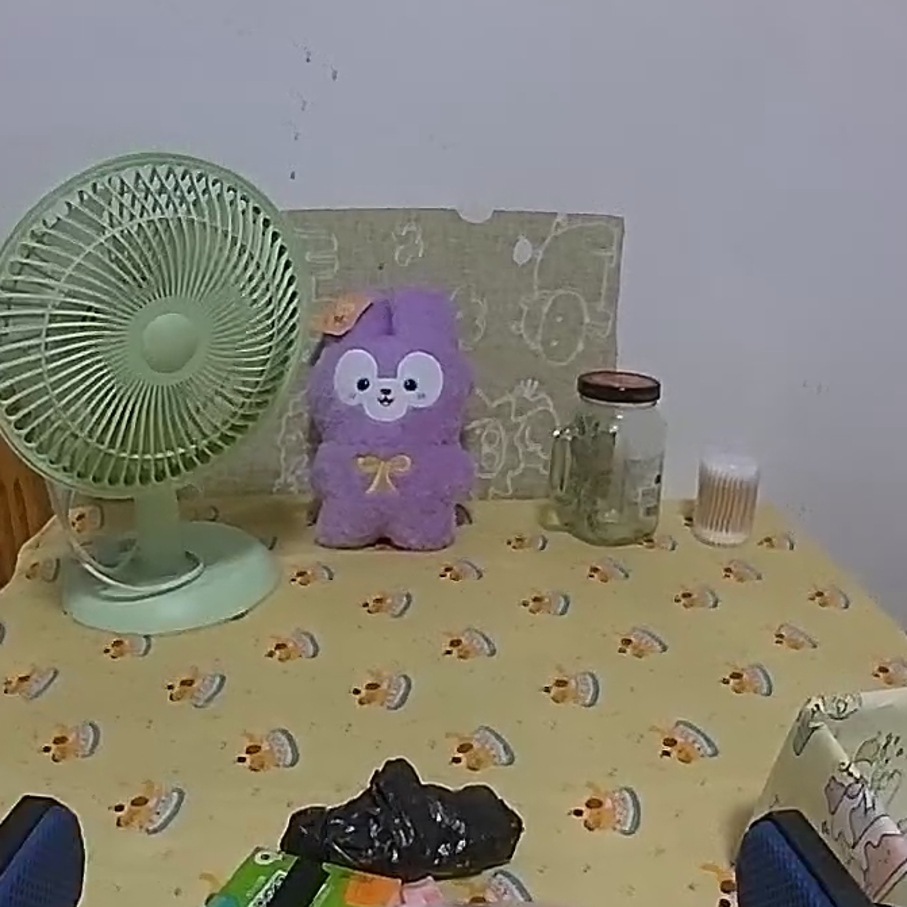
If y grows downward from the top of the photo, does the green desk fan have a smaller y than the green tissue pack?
Yes.
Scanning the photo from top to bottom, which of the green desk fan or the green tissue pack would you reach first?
The green desk fan.
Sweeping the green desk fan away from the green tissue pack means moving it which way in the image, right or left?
Left.
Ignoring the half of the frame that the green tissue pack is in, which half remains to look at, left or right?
Right.
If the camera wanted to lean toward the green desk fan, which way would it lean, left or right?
Left.
